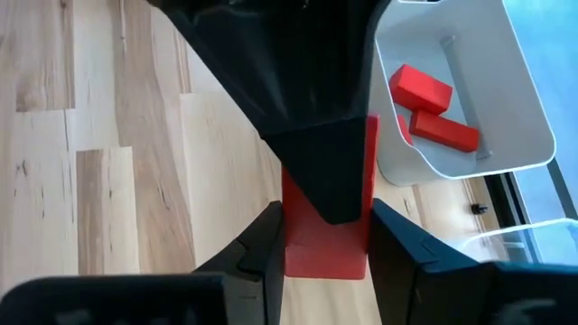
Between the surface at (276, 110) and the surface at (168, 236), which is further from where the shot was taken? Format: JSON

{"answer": "surface at (168, 236)"}

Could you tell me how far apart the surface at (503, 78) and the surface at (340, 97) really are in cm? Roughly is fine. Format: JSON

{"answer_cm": 31}

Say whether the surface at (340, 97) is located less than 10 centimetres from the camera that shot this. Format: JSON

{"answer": true}

